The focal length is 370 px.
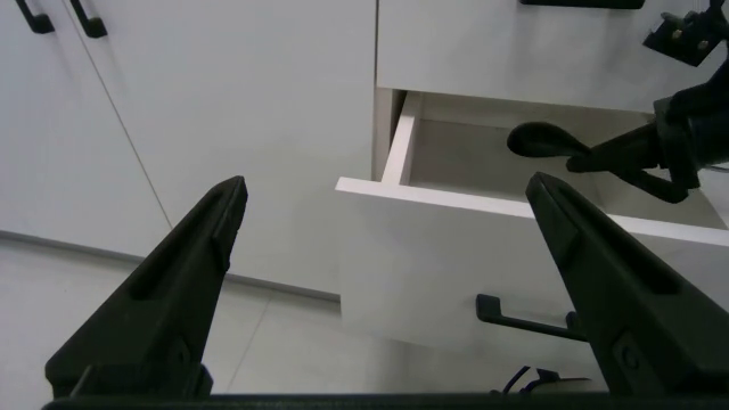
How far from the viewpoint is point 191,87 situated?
0.491 meters

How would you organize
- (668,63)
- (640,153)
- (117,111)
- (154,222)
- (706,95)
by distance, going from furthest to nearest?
(154,222)
(117,111)
(668,63)
(640,153)
(706,95)

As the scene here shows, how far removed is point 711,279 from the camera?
0.937 feet

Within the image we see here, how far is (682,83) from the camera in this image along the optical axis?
373 millimetres

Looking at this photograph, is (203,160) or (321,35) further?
(203,160)

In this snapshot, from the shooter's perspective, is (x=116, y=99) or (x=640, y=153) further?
(x=116, y=99)

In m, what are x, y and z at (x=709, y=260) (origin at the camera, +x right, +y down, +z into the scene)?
(0.256, 0.037, 0.274)

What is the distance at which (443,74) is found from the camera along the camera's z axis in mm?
414

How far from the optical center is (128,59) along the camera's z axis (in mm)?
486

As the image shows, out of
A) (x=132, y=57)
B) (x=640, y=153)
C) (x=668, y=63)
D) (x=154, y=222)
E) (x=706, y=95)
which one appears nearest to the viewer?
(x=706, y=95)

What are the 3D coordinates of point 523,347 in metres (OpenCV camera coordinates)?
(0.171, 0.146, 0.394)

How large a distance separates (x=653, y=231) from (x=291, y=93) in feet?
1.292

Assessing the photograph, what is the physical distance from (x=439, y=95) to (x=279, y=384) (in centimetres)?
59.7

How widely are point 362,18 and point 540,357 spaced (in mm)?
407

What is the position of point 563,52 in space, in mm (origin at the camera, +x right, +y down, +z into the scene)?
(204, -160, 377)

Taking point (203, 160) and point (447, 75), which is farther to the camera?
point (203, 160)

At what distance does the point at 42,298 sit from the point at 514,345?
98.8cm

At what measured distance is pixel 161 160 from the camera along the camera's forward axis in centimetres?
58.6

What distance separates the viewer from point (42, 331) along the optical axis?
0.786 m

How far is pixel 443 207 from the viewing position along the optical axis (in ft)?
0.966

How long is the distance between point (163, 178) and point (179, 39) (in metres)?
0.246

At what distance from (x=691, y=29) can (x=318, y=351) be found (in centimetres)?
68.4

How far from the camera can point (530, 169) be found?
0.608 m
